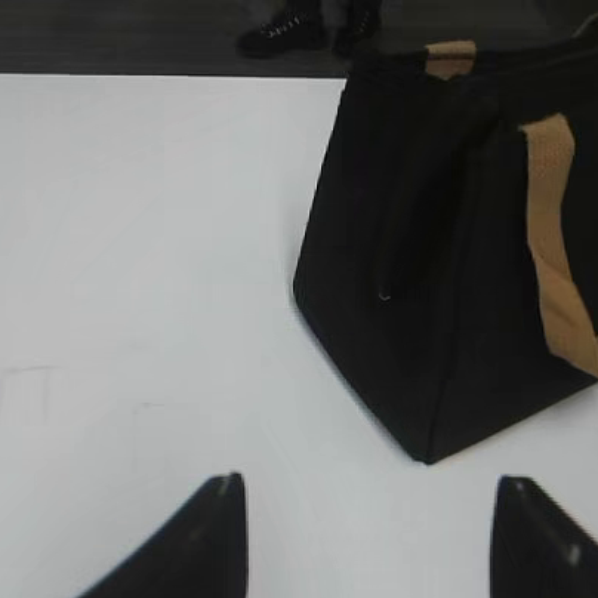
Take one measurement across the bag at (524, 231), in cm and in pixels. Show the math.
True size ≈ 20.5 cm
Opposite edges: (469, 444), (575, 37)
Apparent size = √((575 − 469)² + (444 − 37)²) = 421 px
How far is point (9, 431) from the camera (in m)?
0.39
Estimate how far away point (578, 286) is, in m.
0.35
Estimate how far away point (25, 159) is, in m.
0.54
